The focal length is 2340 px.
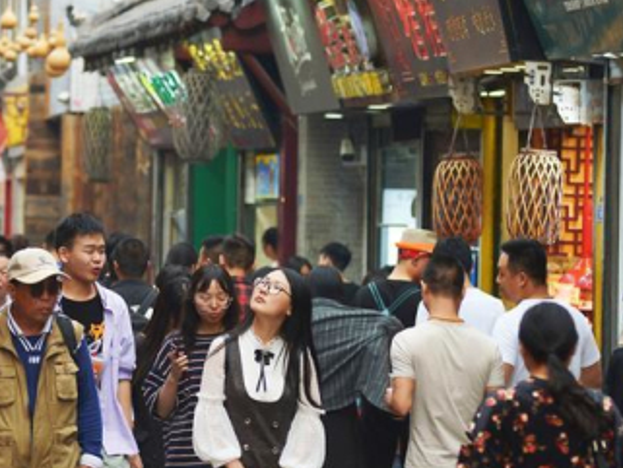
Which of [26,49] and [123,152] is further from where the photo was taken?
[123,152]

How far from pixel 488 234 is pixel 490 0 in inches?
110

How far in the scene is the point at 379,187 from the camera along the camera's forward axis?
77.0 ft

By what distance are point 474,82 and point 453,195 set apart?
981mm

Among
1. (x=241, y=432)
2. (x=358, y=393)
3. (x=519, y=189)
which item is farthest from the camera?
(x=519, y=189)

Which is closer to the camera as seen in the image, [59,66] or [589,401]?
[589,401]

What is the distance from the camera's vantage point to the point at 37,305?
9.65 meters

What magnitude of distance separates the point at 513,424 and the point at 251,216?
20749 mm

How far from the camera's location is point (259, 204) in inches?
1094

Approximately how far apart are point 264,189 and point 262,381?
57.0 feet

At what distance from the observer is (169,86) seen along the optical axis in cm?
2880

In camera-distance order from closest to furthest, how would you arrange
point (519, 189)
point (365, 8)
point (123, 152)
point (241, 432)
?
point (241, 432), point (519, 189), point (365, 8), point (123, 152)

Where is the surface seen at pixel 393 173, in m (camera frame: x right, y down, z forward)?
(0.80, -0.59, 23.06)

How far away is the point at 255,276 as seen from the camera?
1065 centimetres

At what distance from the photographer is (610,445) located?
776 cm

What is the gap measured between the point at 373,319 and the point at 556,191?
11.5 feet

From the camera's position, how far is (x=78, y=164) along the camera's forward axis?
3752 cm

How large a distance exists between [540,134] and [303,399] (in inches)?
319

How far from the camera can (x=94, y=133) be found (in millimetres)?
33781

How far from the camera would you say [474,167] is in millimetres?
17812

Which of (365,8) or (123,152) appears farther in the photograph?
(123,152)

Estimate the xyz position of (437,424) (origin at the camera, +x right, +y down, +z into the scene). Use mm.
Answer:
(560, 846, 10474)

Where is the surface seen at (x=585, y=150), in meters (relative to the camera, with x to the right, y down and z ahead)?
(1.99, -0.61, 17.12)
